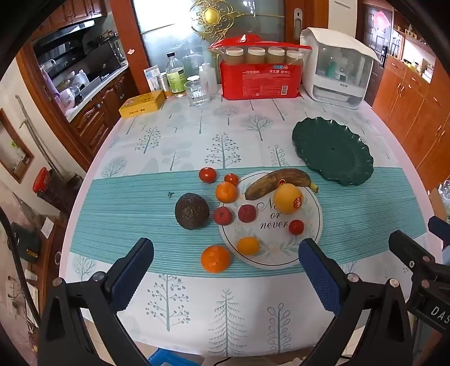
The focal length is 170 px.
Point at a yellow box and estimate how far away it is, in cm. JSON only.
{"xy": [142, 103], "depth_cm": 55.2}
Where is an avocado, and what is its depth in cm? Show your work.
Position in the image: (191, 210)
Endpoints: (192, 192), (192, 230)
Apparent size = 230 - 192 = 38 px
Real size ~ 6.4 cm
Distance = focal length * real size / apparent size = 170 * 6.4 / 38 = 28.6 cm
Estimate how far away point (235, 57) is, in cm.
40.6
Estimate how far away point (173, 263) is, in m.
0.281
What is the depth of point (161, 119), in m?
0.540
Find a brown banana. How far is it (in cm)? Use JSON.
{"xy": [277, 181], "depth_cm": 32.1}
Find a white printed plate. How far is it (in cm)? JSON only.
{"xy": [274, 239], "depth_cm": 29.0}
